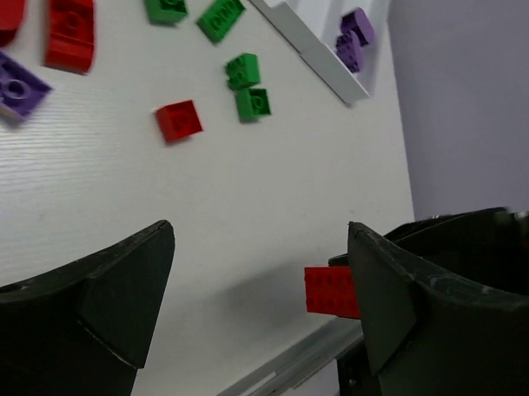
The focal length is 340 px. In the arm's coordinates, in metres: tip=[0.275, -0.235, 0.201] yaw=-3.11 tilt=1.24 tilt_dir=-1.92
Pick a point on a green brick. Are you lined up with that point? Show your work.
Green brick: at (221, 16)
Spot straight below the gripper: (97, 241)
Offset right in the image ~ 0.094 m
Offset up in the image ~ 0.245 m
Image right, in the arm's axes = (cos(yaw), sin(yaw)) = (cos(-3.11), sin(-3.11)) = (-1.000, -0.032)
Image up, in the arm's axes = (-sin(yaw), cos(yaw)) = (0.032, -1.000)
Move = offset right * image right + offset up * image up = 0.094 * (-1.000, -0.032) + 0.245 * (0.032, -1.000) = (-0.086, -0.248) m
Goal = tip + move = (0.275, -0.235) + (-0.086, -0.248) = (0.189, -0.483) m
Distance to move = sqrt((-0.086)**2 + (-0.248)**2) = 0.262 m
Lined up (within 0.02 m)? 0.262 >= 0.02, so no
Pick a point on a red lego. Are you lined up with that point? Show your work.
Red lego: at (70, 9)
Spot straight below the gripper: (97, 241)
Offset right in the image ~ -0.047 m
Offset up in the image ~ 0.172 m
Image right, in the arm's axes = (cos(yaw), sin(yaw)) = (cos(-3.11), sin(-3.11)) = (-1.000, -0.032)
Image up, in the arm's axes = (-sin(yaw), cos(yaw)) = (0.032, -1.000)
Move = offset right * image right + offset up * image up = -0.047 * (-1.000, -0.032) + 0.172 * (0.032, -1.000) = (0.053, -0.170) m
Goal = tip + move = (0.275, -0.235) + (0.053, -0.170) = (0.328, -0.405) m
Distance to move = sqrt(0.053**2 + (-0.170)**2) = 0.178 m
Lined up (within 0.02 m)? 0.178 >= 0.02, so no
